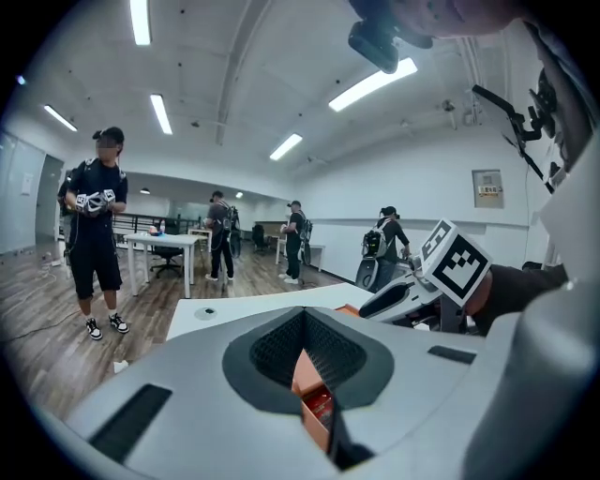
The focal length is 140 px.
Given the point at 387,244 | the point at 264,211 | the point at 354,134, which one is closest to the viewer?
the point at 387,244

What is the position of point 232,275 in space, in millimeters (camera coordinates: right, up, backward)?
(-1281, -687, -2368)

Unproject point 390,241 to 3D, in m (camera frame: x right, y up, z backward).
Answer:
(1.121, -0.052, -1.643)

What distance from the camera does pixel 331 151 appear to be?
3.195 m

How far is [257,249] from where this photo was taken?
18.468 feet

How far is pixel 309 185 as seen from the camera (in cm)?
422.7

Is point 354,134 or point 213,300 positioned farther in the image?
point 354,134

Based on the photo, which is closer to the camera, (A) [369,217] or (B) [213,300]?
(B) [213,300]

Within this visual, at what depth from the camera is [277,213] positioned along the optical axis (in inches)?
224.07

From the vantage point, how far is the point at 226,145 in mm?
3438

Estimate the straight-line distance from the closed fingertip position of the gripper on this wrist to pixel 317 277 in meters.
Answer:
3.329

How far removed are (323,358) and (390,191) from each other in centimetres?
288.5

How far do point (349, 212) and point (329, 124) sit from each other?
193.5 centimetres

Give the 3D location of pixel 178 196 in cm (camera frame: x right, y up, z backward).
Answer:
(-444.0, 146.9, -400.9)

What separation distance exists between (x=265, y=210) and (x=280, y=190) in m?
1.513

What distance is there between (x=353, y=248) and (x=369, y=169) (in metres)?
1.731

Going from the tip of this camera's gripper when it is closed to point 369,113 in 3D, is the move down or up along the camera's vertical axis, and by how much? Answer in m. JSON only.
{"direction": "up", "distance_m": 2.280}

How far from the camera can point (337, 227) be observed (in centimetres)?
338.4

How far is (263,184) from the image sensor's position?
428.8cm

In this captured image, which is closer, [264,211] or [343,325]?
[343,325]

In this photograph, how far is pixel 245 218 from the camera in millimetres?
5868

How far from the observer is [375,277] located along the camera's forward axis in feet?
5.377

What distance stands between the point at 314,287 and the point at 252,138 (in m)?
3.922

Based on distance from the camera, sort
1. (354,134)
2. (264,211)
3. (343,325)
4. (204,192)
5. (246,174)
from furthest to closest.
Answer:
(264,211), (204,192), (246,174), (354,134), (343,325)

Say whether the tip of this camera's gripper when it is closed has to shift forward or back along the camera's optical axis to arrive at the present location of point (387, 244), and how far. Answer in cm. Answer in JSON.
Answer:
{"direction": "forward", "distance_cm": 152.4}

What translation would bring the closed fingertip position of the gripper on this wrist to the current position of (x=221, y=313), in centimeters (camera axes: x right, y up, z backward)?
(-24.6, -17.2, -24.4)

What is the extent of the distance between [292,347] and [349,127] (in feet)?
11.177
